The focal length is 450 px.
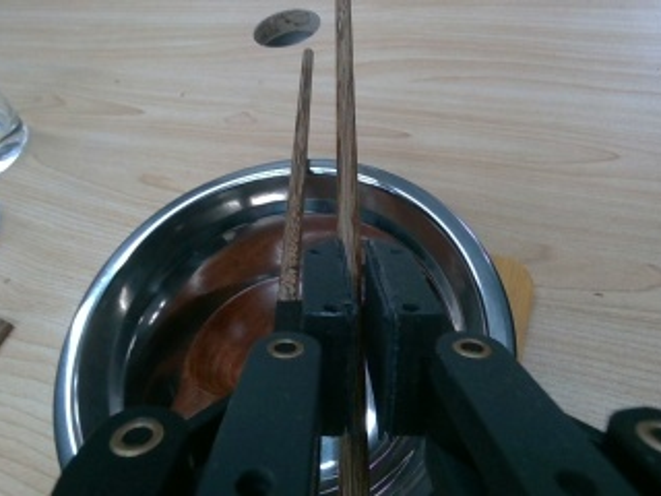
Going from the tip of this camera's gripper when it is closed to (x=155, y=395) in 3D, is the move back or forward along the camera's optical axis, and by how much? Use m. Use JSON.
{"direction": "forward", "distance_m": 0.037}

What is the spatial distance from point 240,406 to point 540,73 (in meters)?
0.263

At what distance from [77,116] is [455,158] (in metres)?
0.252

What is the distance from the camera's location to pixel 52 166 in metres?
0.275

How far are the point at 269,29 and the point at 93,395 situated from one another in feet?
0.932

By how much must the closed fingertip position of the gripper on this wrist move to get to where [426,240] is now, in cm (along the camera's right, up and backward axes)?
(2.7, 0.9, -3.9)

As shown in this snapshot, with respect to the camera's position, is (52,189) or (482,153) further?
(52,189)

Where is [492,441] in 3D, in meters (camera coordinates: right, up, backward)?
(0.019, -0.023, -0.053)

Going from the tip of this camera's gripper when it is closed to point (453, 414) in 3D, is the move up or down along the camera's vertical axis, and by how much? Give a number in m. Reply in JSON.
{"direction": "down", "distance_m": 0.017}

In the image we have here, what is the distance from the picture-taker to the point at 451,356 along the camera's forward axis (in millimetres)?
69

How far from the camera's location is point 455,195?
0.214 metres

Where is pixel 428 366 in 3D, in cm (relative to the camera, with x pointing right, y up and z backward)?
(1.6, -2.0, -7.6)

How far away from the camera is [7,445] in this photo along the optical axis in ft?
0.576

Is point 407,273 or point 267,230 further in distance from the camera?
point 267,230

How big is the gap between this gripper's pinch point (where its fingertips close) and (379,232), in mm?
58

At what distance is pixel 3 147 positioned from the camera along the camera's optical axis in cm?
28.1

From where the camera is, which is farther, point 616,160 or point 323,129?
point 323,129

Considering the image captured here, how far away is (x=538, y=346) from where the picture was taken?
0.553 ft

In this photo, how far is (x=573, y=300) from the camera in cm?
17.7

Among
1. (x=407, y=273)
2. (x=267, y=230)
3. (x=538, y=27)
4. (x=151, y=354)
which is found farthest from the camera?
(x=538, y=27)

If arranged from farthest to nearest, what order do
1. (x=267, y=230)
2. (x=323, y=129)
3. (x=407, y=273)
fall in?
(x=323, y=129) → (x=267, y=230) → (x=407, y=273)

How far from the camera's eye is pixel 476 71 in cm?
26.3

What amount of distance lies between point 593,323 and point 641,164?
0.289ft

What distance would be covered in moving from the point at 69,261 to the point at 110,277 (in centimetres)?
9.6

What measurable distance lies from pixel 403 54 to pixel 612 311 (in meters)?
0.193

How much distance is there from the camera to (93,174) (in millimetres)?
263

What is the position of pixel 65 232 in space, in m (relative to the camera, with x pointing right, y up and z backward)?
(-0.145, 0.008, -0.239)
